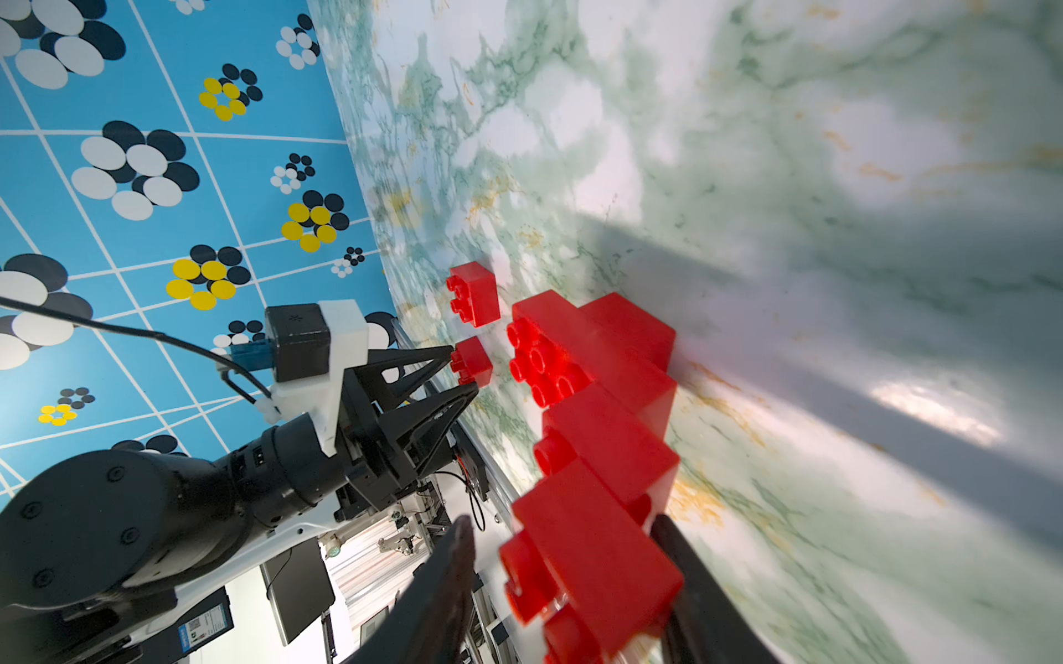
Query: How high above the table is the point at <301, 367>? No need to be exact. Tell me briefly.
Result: It's 113 mm up.
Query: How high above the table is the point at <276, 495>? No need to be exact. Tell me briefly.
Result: Its height is 156 mm.
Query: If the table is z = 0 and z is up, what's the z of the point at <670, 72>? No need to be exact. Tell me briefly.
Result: Its height is 0 mm.
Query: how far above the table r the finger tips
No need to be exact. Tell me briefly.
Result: I'd estimate 65 mm.
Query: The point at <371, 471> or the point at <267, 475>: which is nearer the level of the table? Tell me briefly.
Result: The point at <371, 471> is lower.
